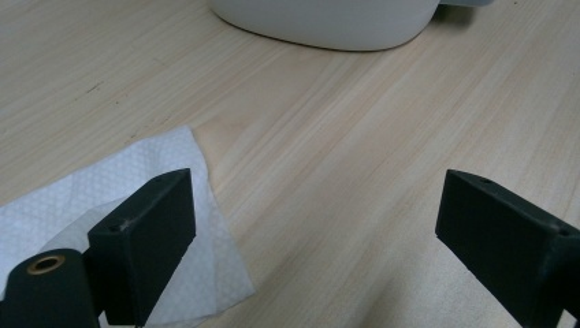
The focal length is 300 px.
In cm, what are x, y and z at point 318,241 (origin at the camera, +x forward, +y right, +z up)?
(13.6, 1.3, -3.5)

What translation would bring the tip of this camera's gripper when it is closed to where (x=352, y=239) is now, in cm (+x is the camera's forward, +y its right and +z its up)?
(2.2, 1.9, -2.7)

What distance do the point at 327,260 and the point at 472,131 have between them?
109 mm

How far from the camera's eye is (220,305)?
124mm

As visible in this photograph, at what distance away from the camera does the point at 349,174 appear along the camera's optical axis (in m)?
0.15

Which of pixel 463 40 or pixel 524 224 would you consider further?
pixel 463 40

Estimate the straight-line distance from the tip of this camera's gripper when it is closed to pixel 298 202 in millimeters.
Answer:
35

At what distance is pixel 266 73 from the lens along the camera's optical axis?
0.20 m

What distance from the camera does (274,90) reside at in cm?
18.8

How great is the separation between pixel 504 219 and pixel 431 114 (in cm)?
11.7

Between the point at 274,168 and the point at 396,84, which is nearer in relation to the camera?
the point at 274,168

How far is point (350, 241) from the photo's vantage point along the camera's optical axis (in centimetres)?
13.5

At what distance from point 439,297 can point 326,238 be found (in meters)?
0.05

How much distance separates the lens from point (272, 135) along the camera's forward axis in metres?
0.17

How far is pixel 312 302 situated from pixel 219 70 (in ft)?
0.51

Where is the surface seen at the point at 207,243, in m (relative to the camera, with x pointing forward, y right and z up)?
(0.136, -0.038, -0.037)

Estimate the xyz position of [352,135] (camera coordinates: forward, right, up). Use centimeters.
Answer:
(16.6, 3.5, 1.6)

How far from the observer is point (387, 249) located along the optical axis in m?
0.13

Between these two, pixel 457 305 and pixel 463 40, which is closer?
pixel 457 305

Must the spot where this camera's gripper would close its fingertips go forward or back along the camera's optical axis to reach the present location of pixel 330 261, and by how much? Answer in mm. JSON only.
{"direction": "forward", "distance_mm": 18}

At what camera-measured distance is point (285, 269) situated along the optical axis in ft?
0.43

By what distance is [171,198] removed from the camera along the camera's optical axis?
82 millimetres

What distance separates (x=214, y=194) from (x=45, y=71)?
172mm

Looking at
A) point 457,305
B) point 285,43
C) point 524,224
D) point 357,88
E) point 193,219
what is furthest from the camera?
point 285,43

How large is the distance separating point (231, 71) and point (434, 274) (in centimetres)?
16.6

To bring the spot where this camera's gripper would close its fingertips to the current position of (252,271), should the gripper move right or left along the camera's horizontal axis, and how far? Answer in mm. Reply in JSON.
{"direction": "left", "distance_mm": 26}

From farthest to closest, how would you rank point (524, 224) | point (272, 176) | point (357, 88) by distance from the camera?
point (357, 88) → point (272, 176) → point (524, 224)
